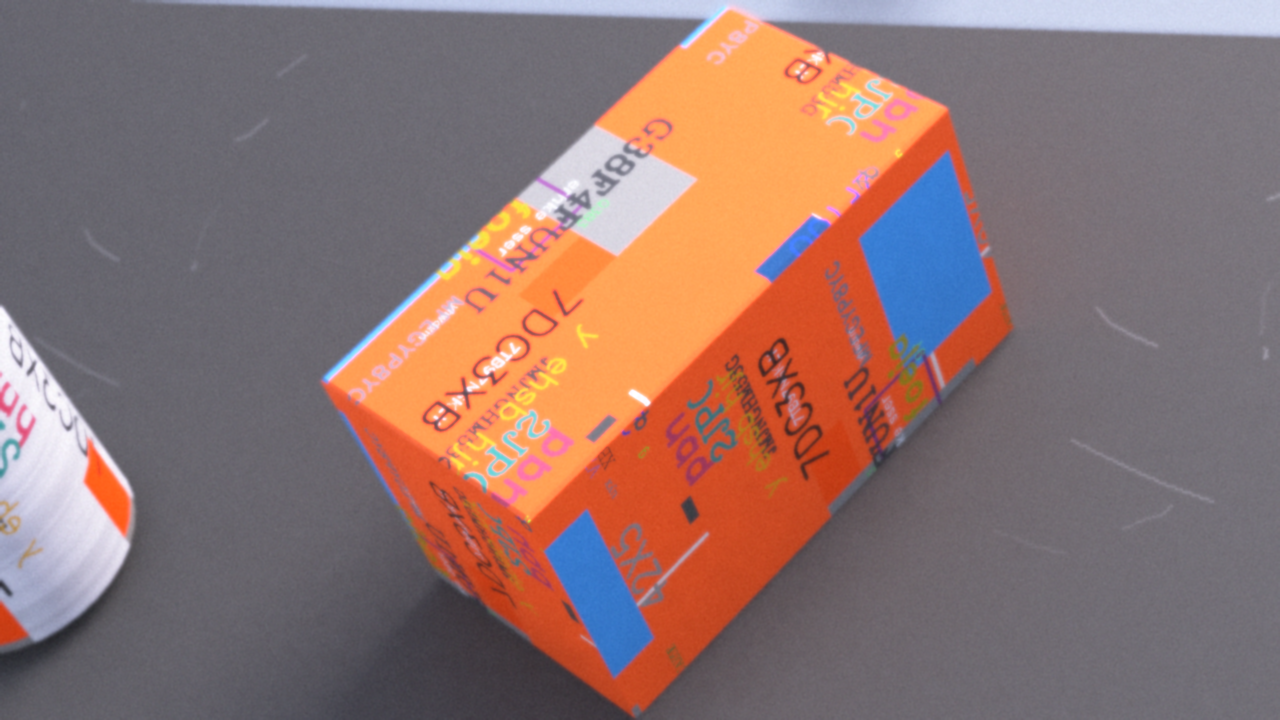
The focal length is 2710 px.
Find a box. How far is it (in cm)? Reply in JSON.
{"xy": [679, 351], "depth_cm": 53.5}
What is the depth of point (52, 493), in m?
0.611
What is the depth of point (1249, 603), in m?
0.545
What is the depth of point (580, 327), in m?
0.548
